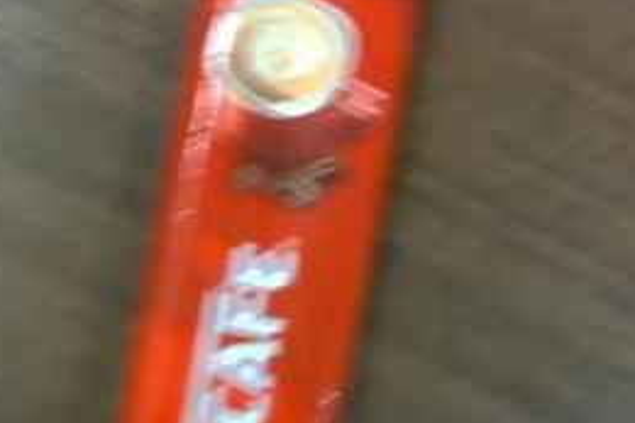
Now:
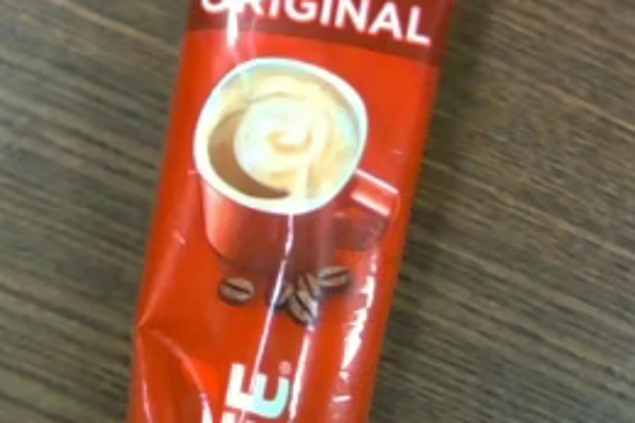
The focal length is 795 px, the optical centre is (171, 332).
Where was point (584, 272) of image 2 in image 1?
[544, 208]
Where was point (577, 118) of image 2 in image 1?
[541, 75]
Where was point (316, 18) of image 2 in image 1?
out of view
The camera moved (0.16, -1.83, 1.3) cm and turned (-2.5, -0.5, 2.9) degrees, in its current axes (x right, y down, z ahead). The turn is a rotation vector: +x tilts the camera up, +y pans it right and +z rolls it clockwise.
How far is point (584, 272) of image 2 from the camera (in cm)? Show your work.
Same point in image 1: (544, 208)
Lens distortion: small
Corrected for the turn = (544, 208) rotated by (2.5, 0.5, -2.9) degrees = (548, 152)
Disparity in y = 152 - 272 = -120 px
Pixels from centre = 152 - 332 = -180 px
Depth = (focal length × move down - pixels from centre × move ahead) / disparity = (795 × (-1.83) - (-180) × 1.3) / (-120) = (-1454.85 - (-234)) / (-120) = -1220.85 / (-120) = 10.2 cm
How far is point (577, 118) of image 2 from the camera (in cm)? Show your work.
Same point in image 1: (541, 75)
Lens distortion: small
Corrected for the turn = (541, 75) rotated by (2.5, 0.5, -2.9) degrees = (541, 16)
Disparity in y = 16 - 118 = -102 px
Pixels from centre = 16 - 332 = -316 px
Depth = (focal length × move down - pixels from centre × move ahead) / disparity = (795 × (-1.83) - (-316) × 1.3) / (-102) = (-1454.85 - (-410.8)) / (-102) = -1044.05 / (-102) = 10.2 cm
